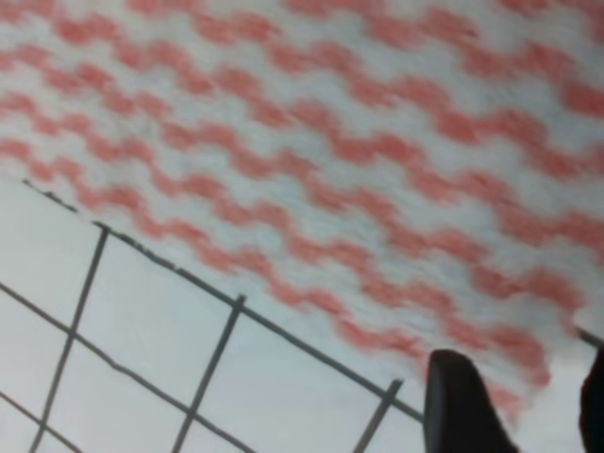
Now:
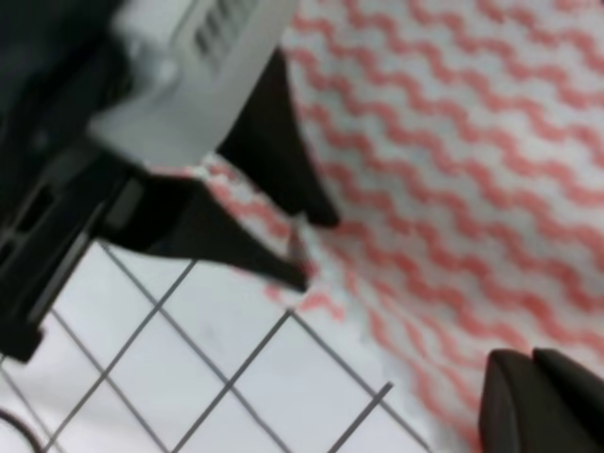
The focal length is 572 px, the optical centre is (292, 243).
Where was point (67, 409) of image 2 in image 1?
out of view
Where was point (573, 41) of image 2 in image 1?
out of view
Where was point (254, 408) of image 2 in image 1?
[144, 247]
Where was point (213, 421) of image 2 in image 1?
[104, 278]
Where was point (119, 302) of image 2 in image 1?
out of view
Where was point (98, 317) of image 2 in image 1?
out of view
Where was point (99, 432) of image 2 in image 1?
out of view
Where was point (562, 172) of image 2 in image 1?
out of view
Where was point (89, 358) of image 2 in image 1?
out of view
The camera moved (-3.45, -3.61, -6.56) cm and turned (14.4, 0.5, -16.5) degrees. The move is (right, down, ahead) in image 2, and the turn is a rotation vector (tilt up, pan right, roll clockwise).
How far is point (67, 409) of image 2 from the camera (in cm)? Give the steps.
Match in image 1: out of view, so can't triangulate
Estimated depth: about 26.4 cm
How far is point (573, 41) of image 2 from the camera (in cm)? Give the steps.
Match in image 1: out of view, so can't triangulate
Estimated depth: about 20.4 cm
